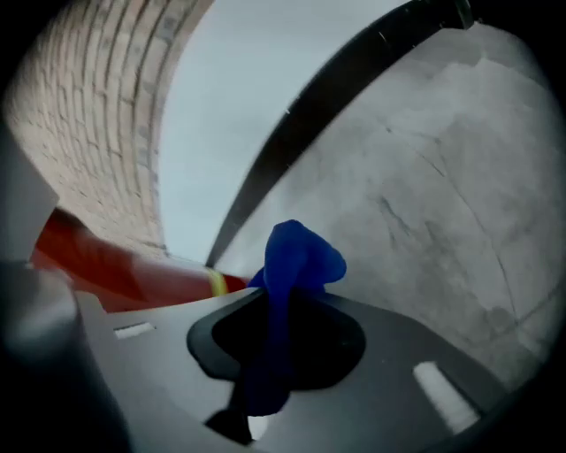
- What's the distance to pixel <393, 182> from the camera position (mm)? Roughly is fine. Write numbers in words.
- one hundred thirty-six millimetres
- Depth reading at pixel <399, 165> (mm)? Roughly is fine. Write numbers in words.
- one hundred thirty millimetres
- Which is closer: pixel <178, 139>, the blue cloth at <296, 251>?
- the blue cloth at <296, 251>
